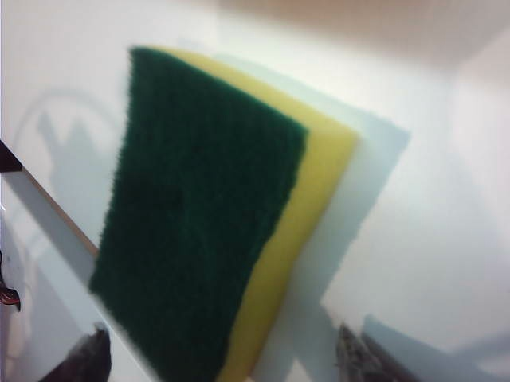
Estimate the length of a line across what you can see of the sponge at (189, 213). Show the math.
Real size ≈ 10.2 cm
Opposite edges: (132, 339), (252, 78)
Size in pixels = √((252 − 132)² + (339 − 78)²) = 287 px
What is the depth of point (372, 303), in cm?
10.1
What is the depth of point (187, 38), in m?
0.138
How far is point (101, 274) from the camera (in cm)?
14.4
